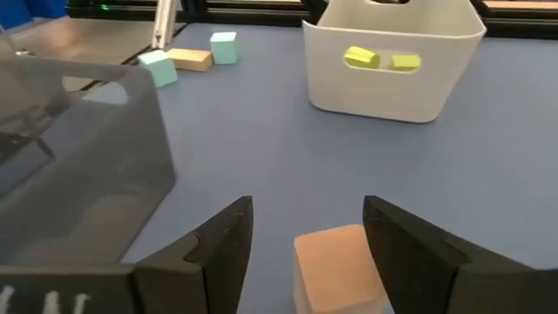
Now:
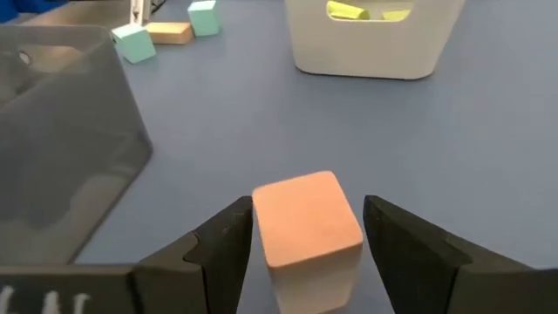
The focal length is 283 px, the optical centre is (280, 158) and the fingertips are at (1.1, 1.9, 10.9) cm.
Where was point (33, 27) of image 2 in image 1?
[76, 60]
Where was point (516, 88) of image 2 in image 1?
[515, 136]
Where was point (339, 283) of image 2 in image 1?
out of view
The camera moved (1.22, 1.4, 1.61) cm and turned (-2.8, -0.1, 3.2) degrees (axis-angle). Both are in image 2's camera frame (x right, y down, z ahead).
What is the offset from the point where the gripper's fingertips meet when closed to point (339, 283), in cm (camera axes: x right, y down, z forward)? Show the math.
Match in image 1: out of view, so can't triangulate
Depth by eye ~ 10.2 cm
Right of the camera = (x - centre x) * depth / focal length = (339 - 280) * 10.2 / 283 = 2.1 cm
Down from the camera = (y - centre y) * depth / focal length = (283 - 158) * 10.2 / 283 = 4.5 cm
From the fingertips = (right, down, depth) - fingertips = (2.1, 4.5, 10.2) - (1.1, 1.9, 10.9) = (1.0, 2.6, -0.7) cm
Between the fingers? no
